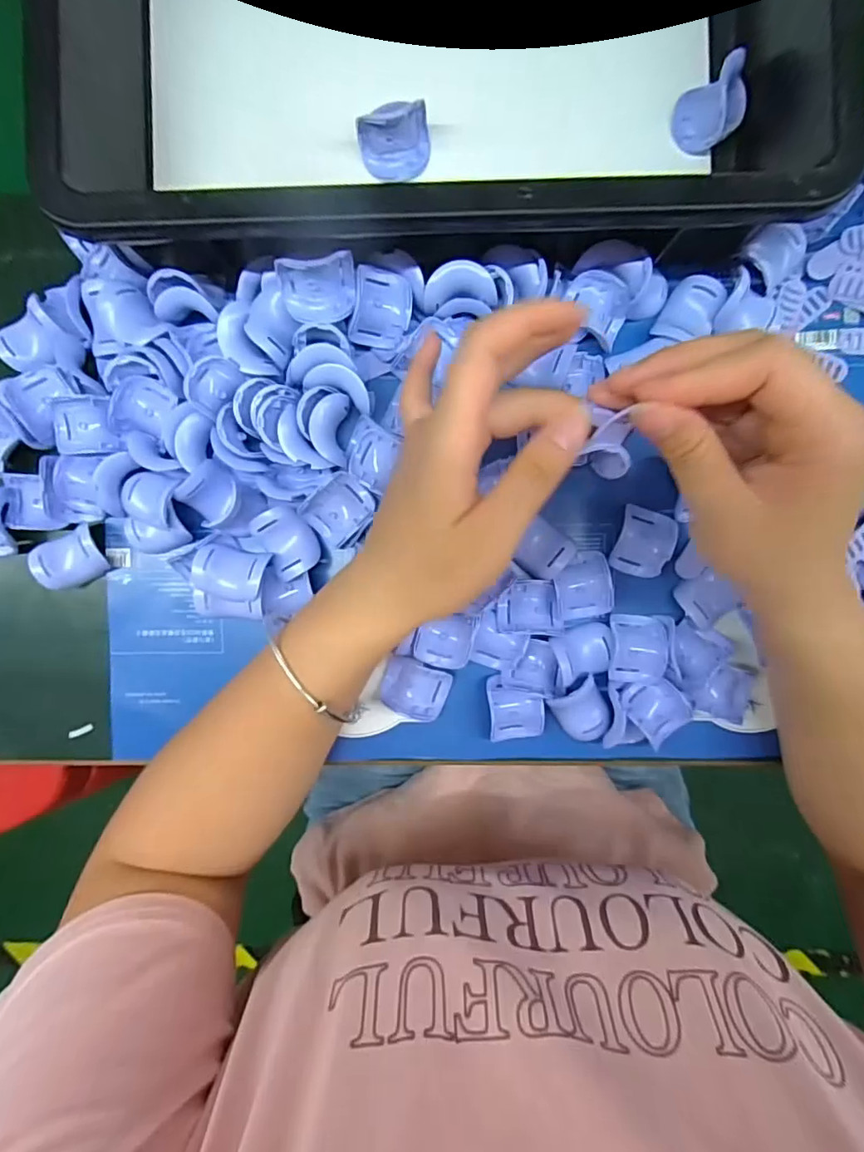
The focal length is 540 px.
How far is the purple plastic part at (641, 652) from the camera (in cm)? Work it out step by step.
Edge pixels: (640, 615), (640, 680)
Real span ≈ 3.6 cm
Apparent span = 680 - 615 = 65 px
Depth = focal length × real span / apparent span = 540 × 3.6 / 65 = 29.9 cm
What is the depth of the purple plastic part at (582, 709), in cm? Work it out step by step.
Edge pixels: (570, 691), (599, 740)
Real span ≈ 3.2 cm
Apparent span = √((599 - 570)² + (740 - 691)²) = 57 px
Depth = focal length × real span / apparent span = 540 × 3.2 / 57 = 30.3 cm
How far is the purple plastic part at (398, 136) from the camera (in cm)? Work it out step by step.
Edge pixels: (393, 101), (393, 182)
Real span ≈ 4.3 cm
Apparent span = 182 - 101 = 81 px
Depth = focal length × real span / apparent span = 540 × 4.3 / 81 = 28.7 cm
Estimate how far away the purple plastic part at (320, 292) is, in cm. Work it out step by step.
Edge pixels: (275, 272), (355, 272)
Real span ≈ 4.0 cm
Apparent span = 355 - 275 = 80 px
Depth = focal length × real span / apparent span = 540 × 4.0 / 80 = 27.0 cm
